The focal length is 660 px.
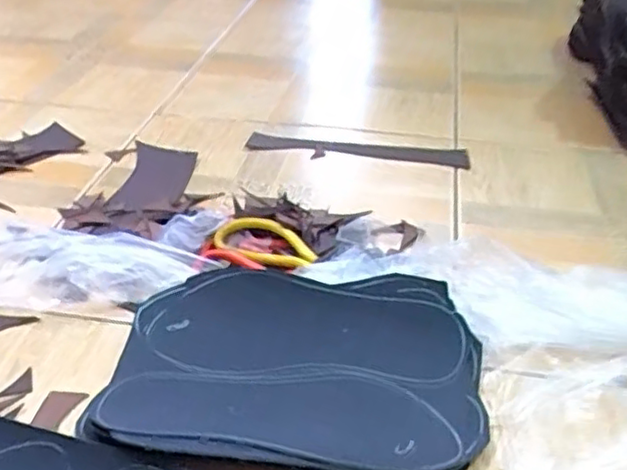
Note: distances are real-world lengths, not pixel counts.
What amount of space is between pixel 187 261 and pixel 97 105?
432 millimetres

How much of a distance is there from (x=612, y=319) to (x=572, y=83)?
0.58 m

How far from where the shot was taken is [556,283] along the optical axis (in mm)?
540

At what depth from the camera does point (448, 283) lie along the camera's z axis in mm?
545

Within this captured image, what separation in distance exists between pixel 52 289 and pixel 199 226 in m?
0.14

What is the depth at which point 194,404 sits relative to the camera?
1.528 ft

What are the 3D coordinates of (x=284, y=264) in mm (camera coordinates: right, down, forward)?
(-26, 26, 590)

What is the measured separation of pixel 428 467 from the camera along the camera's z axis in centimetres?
41.8

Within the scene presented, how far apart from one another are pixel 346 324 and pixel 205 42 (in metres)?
0.77

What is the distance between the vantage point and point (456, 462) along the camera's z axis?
1.398ft

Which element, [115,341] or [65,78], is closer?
[115,341]

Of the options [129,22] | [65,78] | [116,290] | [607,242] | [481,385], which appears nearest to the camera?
[481,385]

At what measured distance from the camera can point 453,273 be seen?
0.54 m

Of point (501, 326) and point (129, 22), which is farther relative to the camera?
point (129, 22)

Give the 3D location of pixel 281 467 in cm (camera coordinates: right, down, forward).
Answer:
(-2.0, 14.4, 40.9)

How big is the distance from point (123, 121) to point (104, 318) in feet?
1.27

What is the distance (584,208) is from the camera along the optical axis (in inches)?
27.36

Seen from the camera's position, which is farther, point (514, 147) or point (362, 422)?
point (514, 147)

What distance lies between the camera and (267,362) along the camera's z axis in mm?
505

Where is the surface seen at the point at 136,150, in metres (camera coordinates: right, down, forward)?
(-0.210, -0.100, 0.788)

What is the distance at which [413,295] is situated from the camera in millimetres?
539

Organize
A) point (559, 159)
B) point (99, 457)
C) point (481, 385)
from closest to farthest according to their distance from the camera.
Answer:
point (99, 457) → point (481, 385) → point (559, 159)

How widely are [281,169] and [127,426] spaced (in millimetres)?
429
